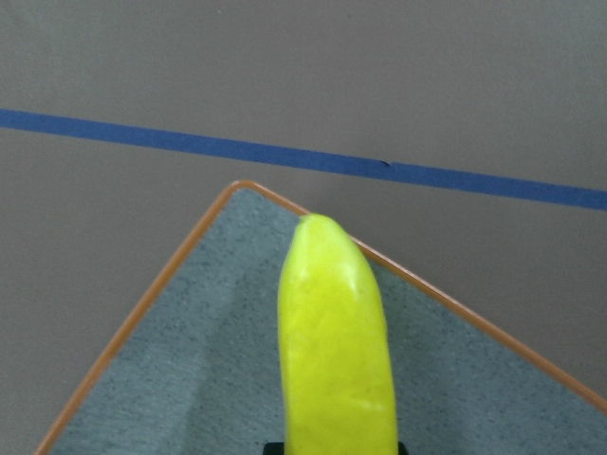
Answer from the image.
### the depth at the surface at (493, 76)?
around 23.4 centimetres

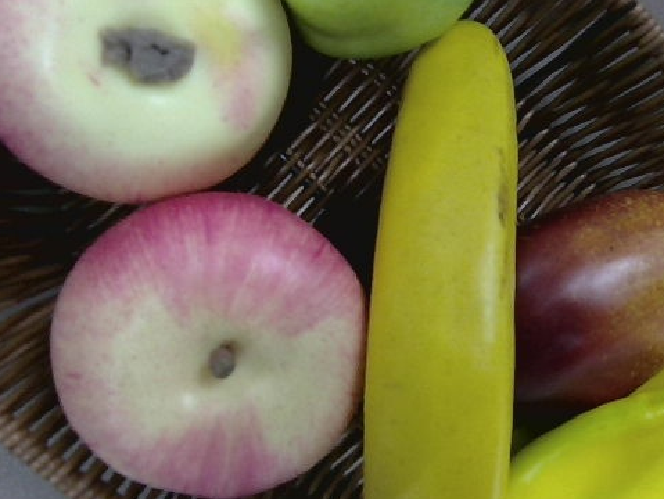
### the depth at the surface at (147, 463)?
around 15.9 centimetres

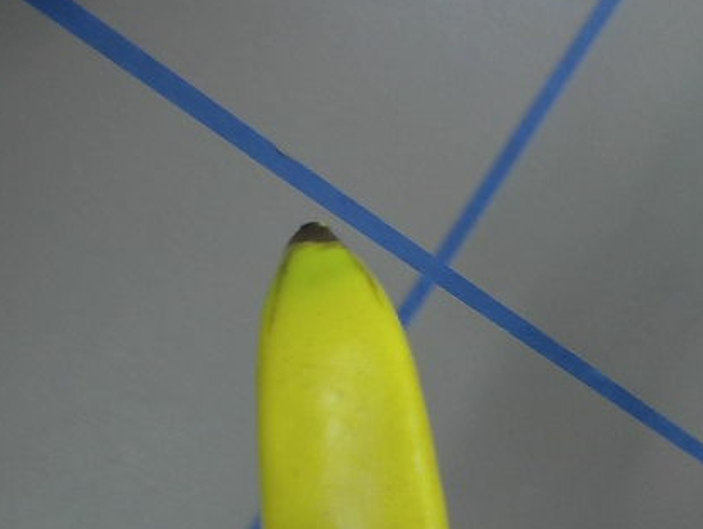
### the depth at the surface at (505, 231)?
around 38.5 centimetres

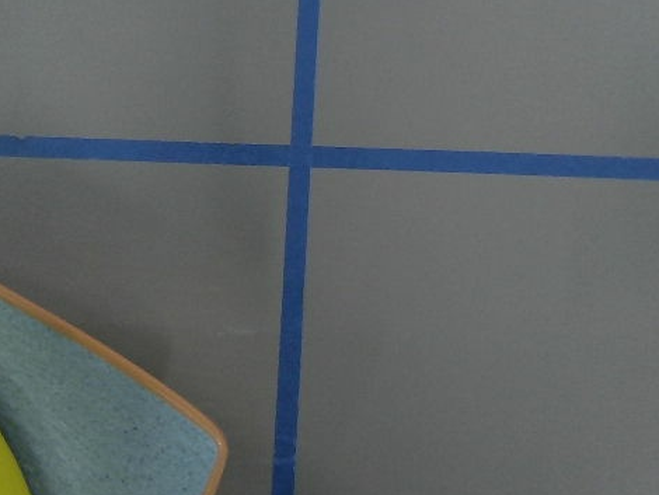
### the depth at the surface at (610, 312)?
around 29.6 centimetres

